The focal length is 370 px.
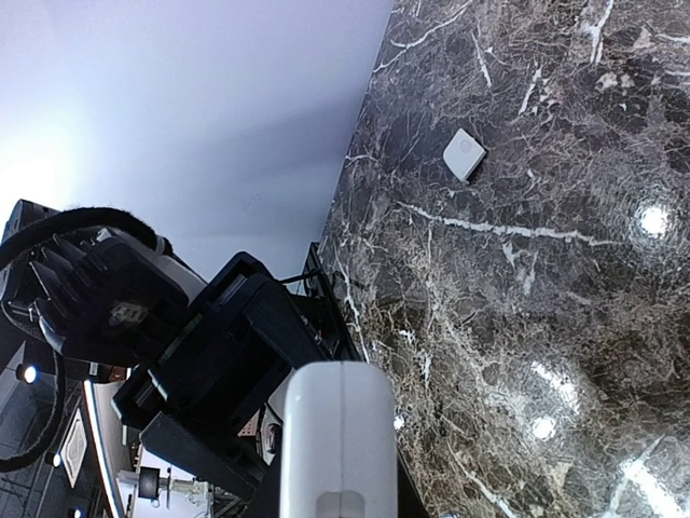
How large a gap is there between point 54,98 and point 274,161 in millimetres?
466

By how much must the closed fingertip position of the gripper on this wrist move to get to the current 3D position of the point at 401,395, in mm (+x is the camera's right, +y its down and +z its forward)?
(62, 75, 233)

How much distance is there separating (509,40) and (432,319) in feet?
0.82

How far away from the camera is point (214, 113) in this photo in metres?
0.60

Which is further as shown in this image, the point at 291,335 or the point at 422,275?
the point at 422,275

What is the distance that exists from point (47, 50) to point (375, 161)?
659 millimetres

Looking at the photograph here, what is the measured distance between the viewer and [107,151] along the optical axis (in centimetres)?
58.9

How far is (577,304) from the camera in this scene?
0.561 feet

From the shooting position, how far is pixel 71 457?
360.1 cm

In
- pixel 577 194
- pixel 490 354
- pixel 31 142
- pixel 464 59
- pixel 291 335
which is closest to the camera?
pixel 291 335

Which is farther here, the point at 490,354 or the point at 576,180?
the point at 490,354

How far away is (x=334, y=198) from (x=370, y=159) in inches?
5.82

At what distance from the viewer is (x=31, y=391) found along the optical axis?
10.815ft

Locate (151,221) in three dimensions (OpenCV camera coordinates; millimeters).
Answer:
(-358, -74, 660)

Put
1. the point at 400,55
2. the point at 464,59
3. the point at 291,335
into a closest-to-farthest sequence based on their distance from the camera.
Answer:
the point at 291,335 → the point at 464,59 → the point at 400,55

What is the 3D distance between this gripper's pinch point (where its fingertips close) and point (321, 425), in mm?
54

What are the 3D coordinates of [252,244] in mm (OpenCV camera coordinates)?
(-163, -31, 726)

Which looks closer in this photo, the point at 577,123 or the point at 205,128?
the point at 577,123

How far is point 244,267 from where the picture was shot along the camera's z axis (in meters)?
0.17

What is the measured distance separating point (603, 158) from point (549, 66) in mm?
91

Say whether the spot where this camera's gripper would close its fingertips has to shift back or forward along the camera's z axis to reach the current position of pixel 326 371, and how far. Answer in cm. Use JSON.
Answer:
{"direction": "back", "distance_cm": 4.0}

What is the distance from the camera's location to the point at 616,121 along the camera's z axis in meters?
0.15

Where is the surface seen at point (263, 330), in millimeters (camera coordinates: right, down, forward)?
(-29, 29, 147)

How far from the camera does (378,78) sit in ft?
1.81

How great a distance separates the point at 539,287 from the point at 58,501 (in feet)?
18.32

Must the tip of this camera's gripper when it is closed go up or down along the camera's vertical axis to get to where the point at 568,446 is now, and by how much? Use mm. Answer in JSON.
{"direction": "down", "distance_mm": 47}

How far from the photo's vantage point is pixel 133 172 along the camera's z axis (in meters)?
0.61
